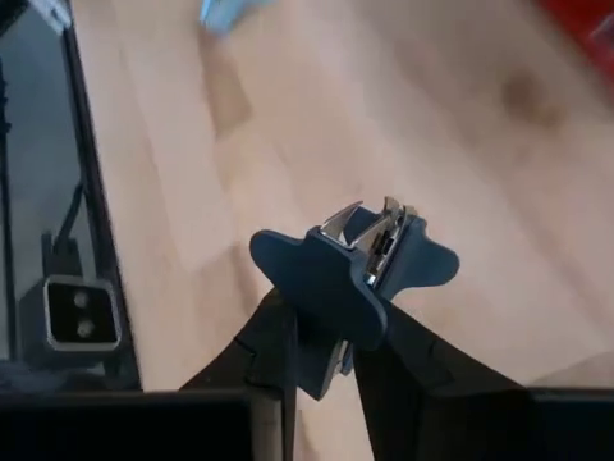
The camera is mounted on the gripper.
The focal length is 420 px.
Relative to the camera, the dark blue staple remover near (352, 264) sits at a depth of 88 mm.
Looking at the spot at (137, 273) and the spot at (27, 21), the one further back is the spot at (27, 21).
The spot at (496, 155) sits 185 mm from the camera.
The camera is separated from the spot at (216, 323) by 230 mm.
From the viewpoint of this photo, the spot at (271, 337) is 75 mm away.
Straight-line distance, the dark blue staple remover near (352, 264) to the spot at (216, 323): 160 mm.
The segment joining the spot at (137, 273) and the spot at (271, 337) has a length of 221 mm.
